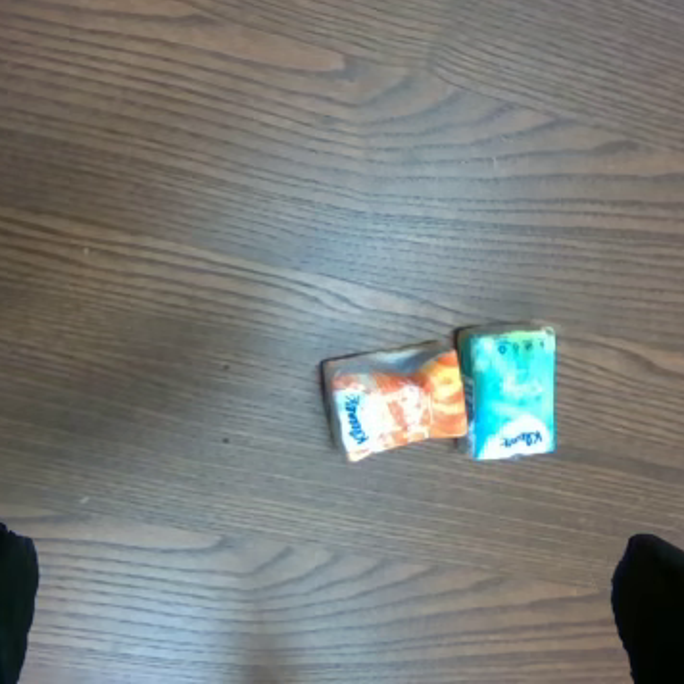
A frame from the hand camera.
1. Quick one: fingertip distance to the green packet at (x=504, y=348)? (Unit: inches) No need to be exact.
11 inches.
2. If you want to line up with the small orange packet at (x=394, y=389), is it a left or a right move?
Right.
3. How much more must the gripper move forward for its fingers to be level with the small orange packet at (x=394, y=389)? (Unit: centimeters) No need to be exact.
22 centimeters.
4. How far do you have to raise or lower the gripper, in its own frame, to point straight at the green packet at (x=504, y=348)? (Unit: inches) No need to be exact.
Down by 3 inches.
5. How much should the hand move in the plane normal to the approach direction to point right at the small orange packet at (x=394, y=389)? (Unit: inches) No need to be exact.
Right by 2 inches, down by 4 inches.
